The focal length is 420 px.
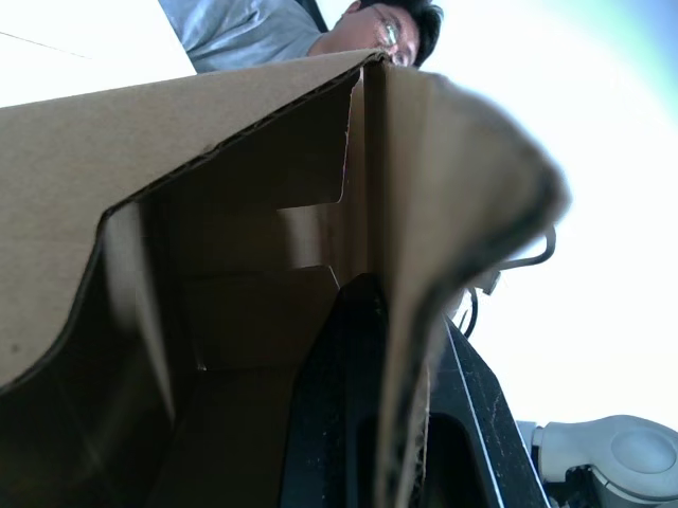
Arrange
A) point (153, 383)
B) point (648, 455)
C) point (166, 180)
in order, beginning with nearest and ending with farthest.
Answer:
point (166, 180) < point (153, 383) < point (648, 455)

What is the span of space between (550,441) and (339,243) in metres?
0.28

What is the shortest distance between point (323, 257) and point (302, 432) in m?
0.07

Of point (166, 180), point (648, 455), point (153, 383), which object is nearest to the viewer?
point (166, 180)

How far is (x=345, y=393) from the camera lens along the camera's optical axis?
0.201 feet

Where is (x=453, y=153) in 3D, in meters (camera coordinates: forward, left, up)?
(0.067, -0.018, 0.016)

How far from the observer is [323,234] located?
0.13 m

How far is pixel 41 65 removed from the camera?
0.912ft

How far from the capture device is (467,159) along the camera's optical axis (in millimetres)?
65

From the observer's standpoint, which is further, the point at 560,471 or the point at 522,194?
the point at 560,471

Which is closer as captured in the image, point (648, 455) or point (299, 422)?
point (299, 422)

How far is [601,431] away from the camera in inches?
11.63

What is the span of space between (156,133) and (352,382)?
4.5 centimetres

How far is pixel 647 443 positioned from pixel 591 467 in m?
0.04

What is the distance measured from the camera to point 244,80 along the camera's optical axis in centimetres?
6.0

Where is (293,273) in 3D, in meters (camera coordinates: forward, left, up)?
(0.130, 0.014, -0.006)

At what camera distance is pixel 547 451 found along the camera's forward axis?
30.3 cm

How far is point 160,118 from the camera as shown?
5.6 centimetres

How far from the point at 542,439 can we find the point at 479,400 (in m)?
0.31

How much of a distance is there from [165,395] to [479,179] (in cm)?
9.9

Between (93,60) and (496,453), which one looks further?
(93,60)

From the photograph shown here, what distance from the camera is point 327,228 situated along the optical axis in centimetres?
12.6

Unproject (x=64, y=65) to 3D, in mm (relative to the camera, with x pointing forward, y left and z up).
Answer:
(300, 200, 137)
